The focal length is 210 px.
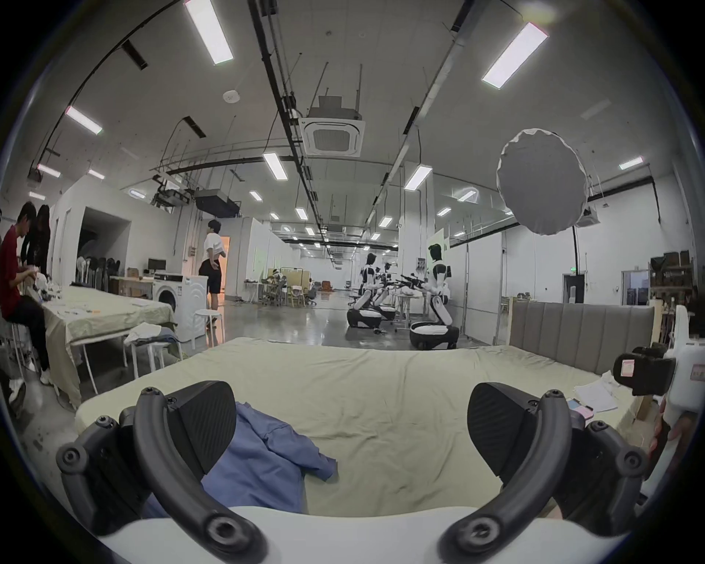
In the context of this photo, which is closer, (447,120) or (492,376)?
(492,376)

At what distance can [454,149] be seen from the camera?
5.091m

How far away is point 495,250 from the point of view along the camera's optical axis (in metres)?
2.728

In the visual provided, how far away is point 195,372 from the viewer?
621 millimetres

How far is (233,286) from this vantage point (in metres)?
6.898

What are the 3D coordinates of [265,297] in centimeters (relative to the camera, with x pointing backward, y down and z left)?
(-714.0, 54.8, 315.8)

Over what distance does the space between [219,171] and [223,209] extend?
198.2 cm

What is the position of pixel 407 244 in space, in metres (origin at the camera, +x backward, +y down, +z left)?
(-6.658, -1.258, -1.786)

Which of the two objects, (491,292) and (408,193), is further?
(408,193)

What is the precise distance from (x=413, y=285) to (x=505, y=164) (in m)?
2.152

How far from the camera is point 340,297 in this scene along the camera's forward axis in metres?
8.242

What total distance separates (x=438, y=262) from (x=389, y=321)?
2.721 meters

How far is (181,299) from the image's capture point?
1.950m

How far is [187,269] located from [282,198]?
5010 mm

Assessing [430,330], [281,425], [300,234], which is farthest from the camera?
[300,234]

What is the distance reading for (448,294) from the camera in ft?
12.664

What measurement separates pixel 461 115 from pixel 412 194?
129.51 inches

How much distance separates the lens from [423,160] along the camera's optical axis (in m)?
6.094

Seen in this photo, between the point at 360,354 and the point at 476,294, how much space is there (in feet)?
9.864

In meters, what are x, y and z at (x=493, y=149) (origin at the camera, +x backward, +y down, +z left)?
(-4.446, -3.993, -4.205)

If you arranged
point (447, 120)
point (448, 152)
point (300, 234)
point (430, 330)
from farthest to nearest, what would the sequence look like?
point (300, 234), point (448, 152), point (447, 120), point (430, 330)

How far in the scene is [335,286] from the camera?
854.4cm

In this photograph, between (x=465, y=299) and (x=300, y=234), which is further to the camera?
(x=300, y=234)
